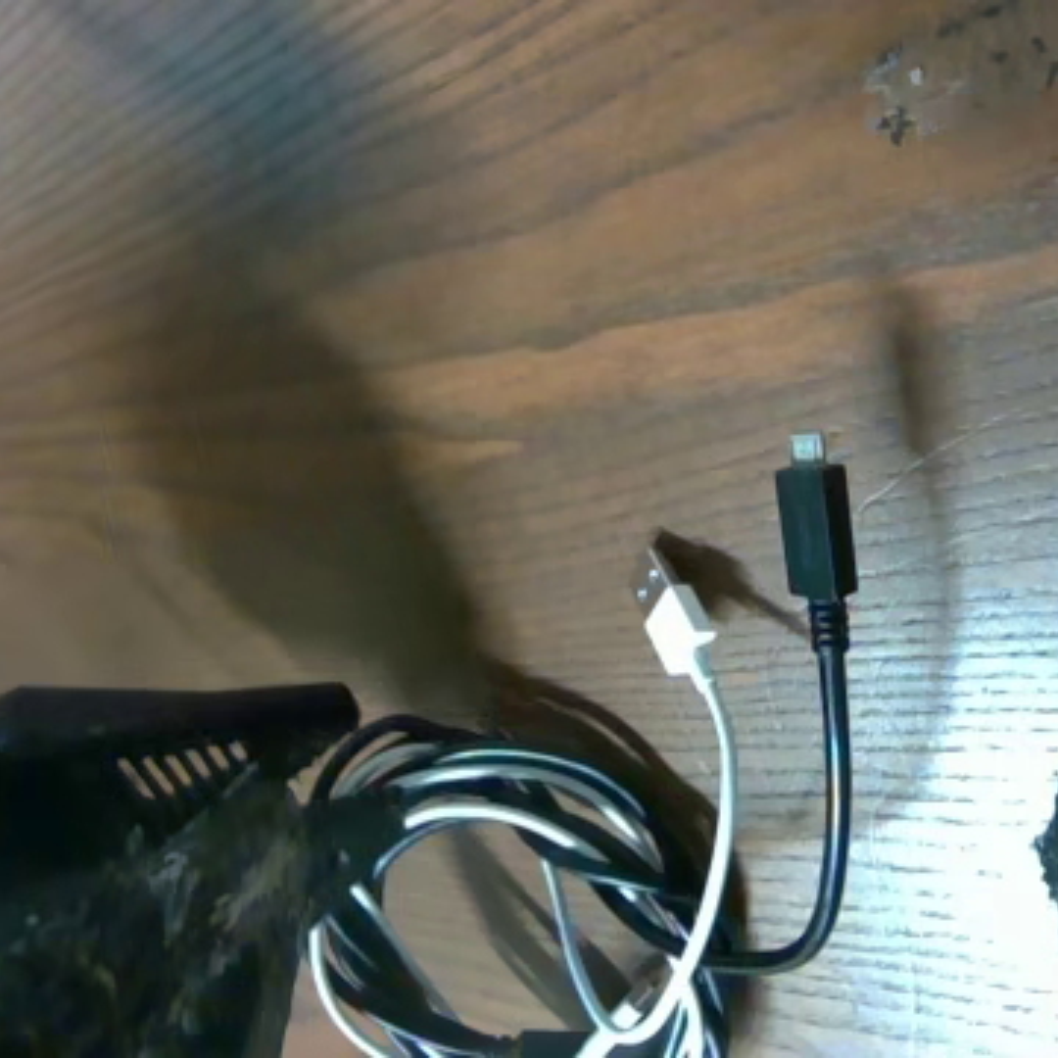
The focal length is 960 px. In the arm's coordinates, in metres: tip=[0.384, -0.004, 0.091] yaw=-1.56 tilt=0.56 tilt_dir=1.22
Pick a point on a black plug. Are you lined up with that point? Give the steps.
Black plug: at (812, 530)
Spot straight below the gripper: (930, 600)
Error right in the picture ~ -0.009 m
Error up in the picture ~ 0.021 m
Picture right, in the arm's axes = (cos(yaw), sin(yaw)) = (cos(-1.56), sin(-1.56)) = (0.011, -1.000)
Picture up, in the arm's axes = (-sin(yaw), cos(yaw)) = (1.000, 0.011)
Move = error right * picture right + error up * picture up = -0.009 * (0.011, -1.000) + 0.021 * (1.000, 0.011) = (0.021, 0.009) m
Target = tip + move = (0.384, -0.004) + (0.021, 0.009) = (0.405, 0.005) m
Distance to move = sqrt(0.021**2 + 0.009**2) = 0.023 m
Lined up (within 0.02 m)? 0.023 >= 0.02, so no
